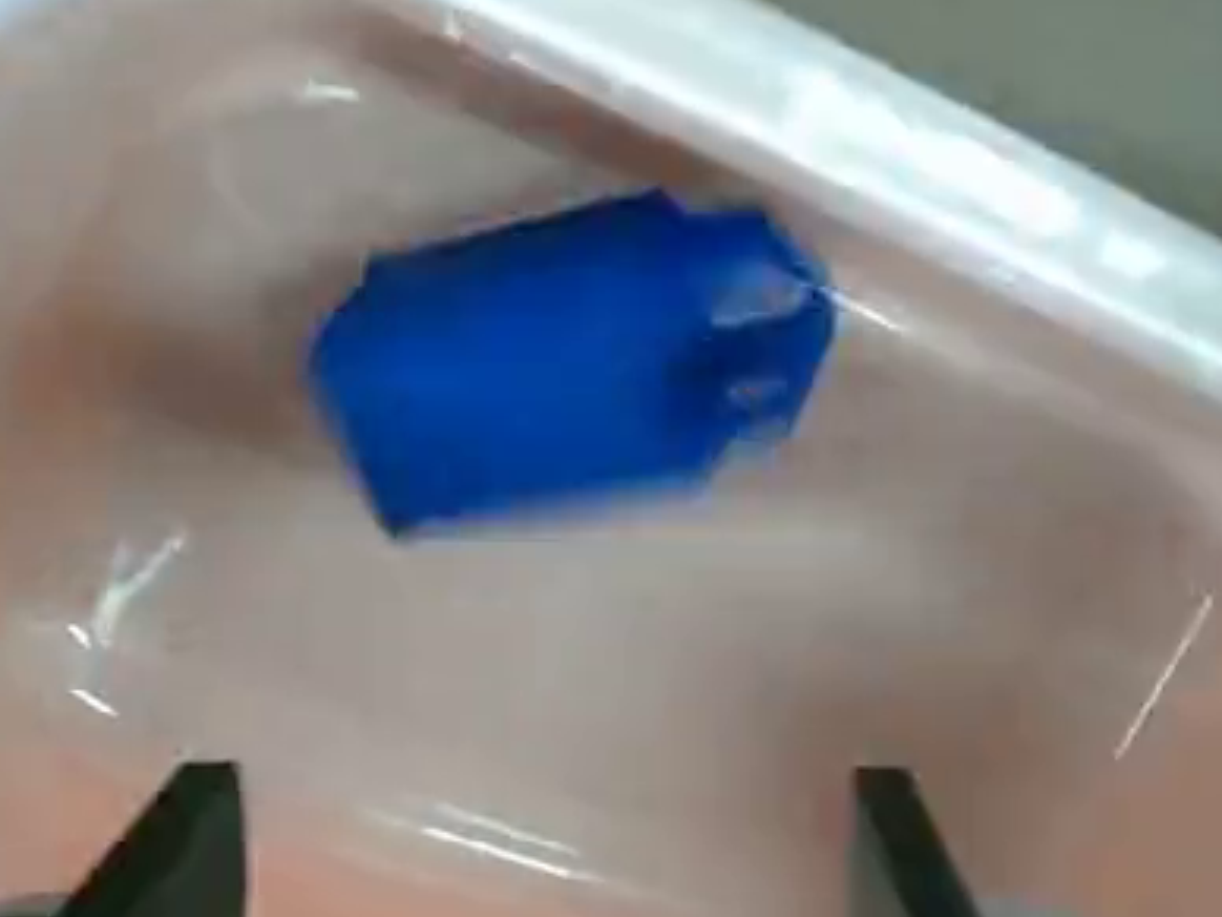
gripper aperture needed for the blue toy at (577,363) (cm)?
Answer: 6.1 cm.
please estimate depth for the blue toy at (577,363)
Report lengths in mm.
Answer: 246 mm.
